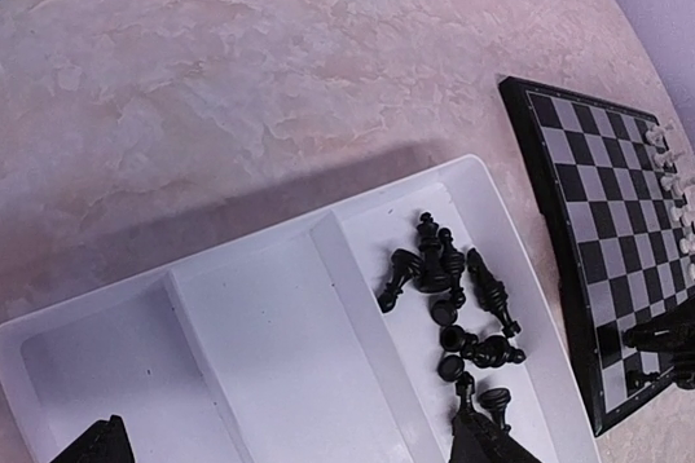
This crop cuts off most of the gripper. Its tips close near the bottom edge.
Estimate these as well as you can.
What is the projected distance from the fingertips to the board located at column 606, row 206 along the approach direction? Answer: Approximately 22.2 cm
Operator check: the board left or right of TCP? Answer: Right
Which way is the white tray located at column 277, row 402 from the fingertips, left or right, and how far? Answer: Left 0.4 cm
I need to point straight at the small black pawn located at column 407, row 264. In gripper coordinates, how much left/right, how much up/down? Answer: Right 6.5 cm, down 3.9 cm
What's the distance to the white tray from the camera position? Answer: Approximately 20.7 cm
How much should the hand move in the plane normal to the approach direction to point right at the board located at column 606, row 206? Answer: Right 26.6 cm, down 4.0 cm
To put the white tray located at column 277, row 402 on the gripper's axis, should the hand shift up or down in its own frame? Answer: Down
